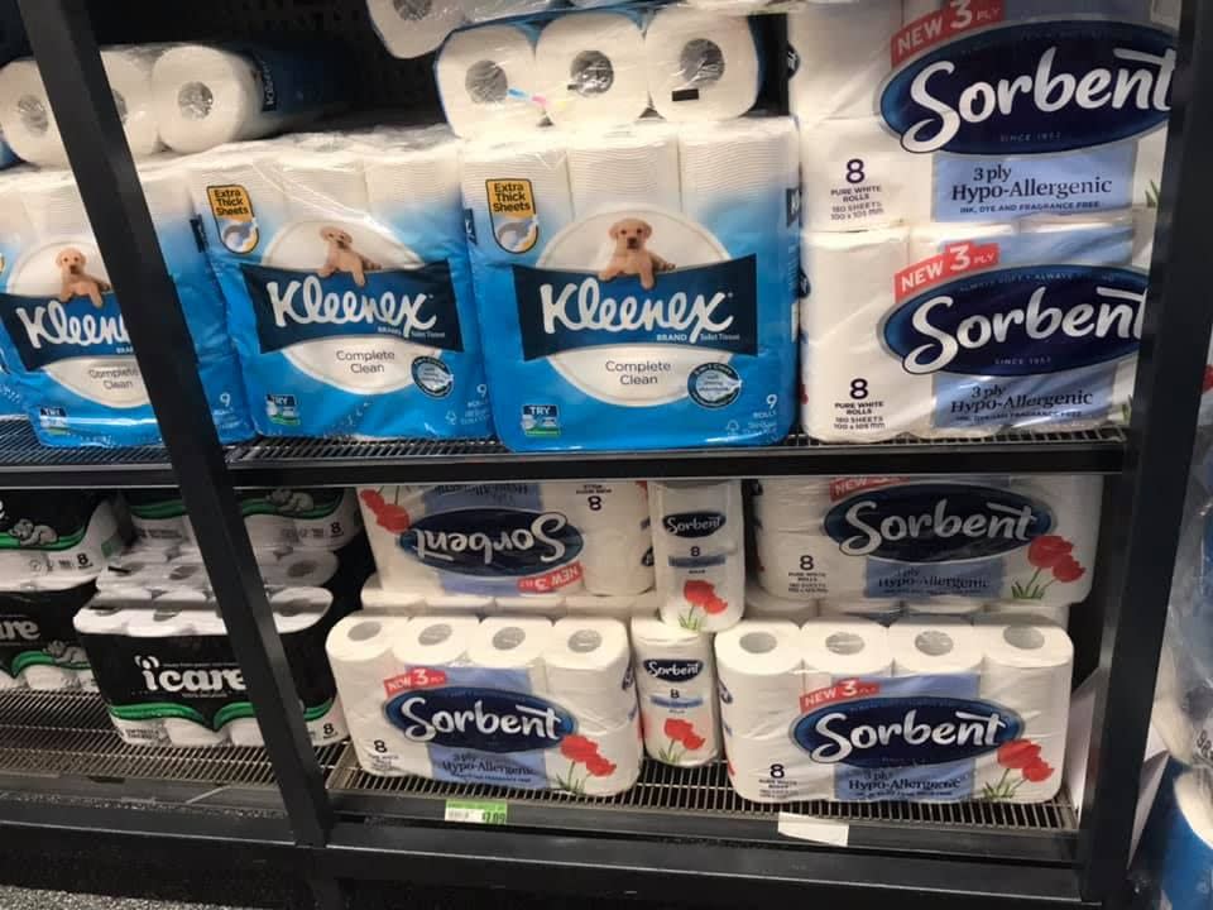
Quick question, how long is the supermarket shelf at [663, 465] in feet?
3.0
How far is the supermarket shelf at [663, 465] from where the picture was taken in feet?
4.8
